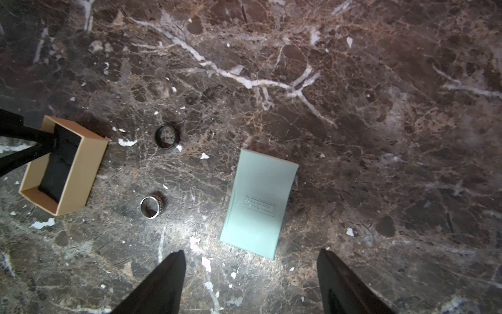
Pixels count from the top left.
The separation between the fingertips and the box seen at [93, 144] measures 18.4cm.
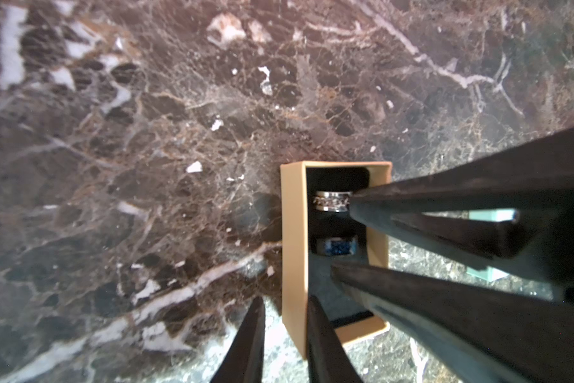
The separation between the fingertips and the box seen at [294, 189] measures 4.9cm.
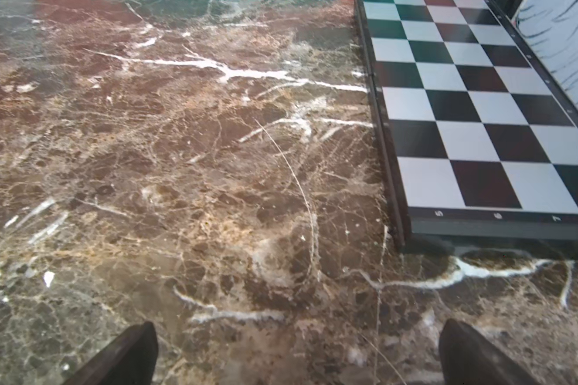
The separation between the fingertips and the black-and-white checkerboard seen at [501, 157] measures 16.7cm.
